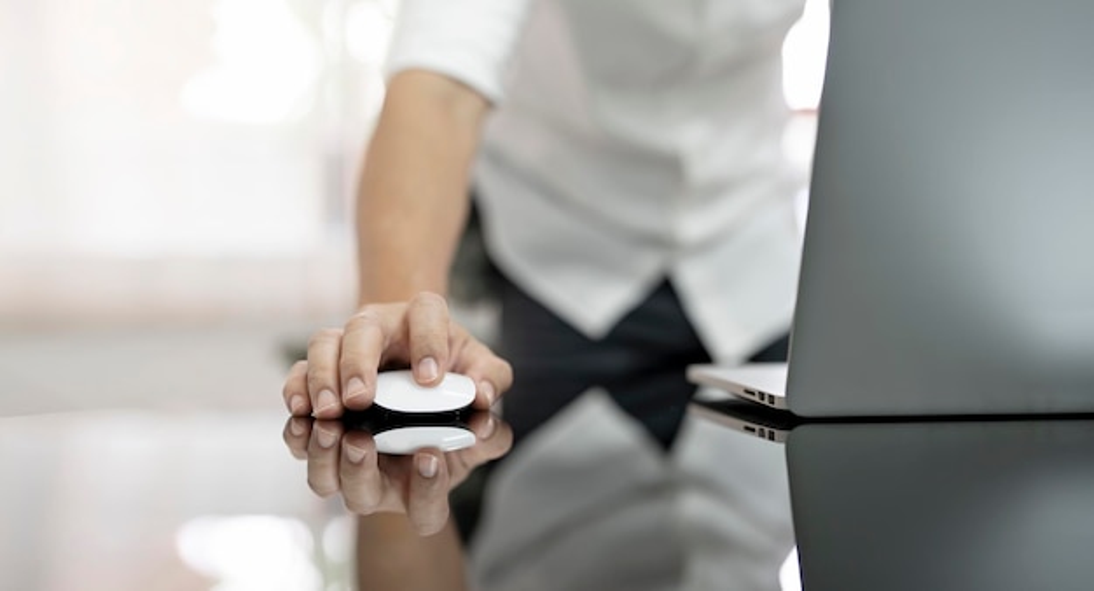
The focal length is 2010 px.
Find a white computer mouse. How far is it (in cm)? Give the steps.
Pixel: (422, 396)
Opposite edges: (376, 390), (474, 394)
Apparent span = sqrt((474 - 376)^2 + (394 - 390)^2) = 98 px
Physical span ≈ 5.3 cm
Depth = focal length * physical span / apparent span = 2010 * 5.3 / 98 = 108.7 cm
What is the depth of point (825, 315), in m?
1.008
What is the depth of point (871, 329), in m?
1.011
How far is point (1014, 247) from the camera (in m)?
1.000
